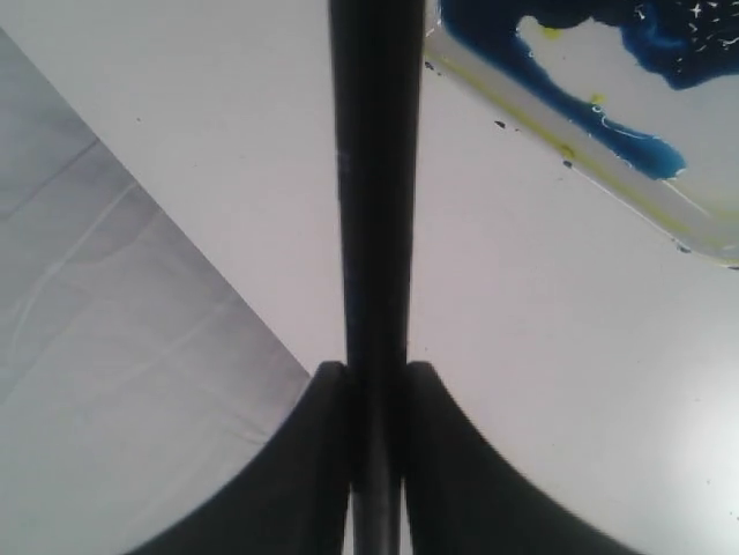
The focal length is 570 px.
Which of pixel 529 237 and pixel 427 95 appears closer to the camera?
pixel 427 95

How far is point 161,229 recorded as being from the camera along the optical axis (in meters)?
0.56

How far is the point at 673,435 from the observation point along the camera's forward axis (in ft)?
1.29

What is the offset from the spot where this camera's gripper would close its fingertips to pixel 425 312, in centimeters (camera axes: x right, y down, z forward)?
(4.1, 1.4, 30.4)

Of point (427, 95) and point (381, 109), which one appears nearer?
point (381, 109)

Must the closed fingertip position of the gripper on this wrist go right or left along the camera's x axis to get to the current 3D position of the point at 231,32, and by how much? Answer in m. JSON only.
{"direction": "left", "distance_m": 0.074}

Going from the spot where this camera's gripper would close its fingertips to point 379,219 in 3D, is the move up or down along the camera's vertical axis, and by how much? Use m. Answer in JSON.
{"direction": "up", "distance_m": 0.036}

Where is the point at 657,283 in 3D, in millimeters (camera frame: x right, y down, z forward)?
(150, 17, 296)

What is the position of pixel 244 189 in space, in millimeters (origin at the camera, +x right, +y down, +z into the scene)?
(-90, -46, 415)

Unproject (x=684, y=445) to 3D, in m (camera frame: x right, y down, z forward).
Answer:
(0.218, 0.134, 0.396)

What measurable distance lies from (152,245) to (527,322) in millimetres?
369

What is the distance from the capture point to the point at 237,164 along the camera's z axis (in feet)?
1.30

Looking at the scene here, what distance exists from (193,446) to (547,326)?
404mm

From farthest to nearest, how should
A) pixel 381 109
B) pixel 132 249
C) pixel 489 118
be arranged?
pixel 132 249
pixel 489 118
pixel 381 109

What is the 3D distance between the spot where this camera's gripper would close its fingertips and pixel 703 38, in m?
0.17

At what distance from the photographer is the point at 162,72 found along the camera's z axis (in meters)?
0.36

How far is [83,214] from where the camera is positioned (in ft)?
1.66

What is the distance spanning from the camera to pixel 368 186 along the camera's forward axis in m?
0.08

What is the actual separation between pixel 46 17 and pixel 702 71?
380 mm

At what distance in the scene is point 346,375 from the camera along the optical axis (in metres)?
0.11

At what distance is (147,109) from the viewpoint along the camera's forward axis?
0.40 m

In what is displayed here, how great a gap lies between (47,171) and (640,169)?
45.6 centimetres

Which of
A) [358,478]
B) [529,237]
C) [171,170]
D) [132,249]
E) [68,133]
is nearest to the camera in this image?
[358,478]

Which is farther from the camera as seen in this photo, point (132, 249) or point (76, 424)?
point (132, 249)

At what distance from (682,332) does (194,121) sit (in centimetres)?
32.4

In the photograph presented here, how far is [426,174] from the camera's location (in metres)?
0.31

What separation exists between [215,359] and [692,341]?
461 mm
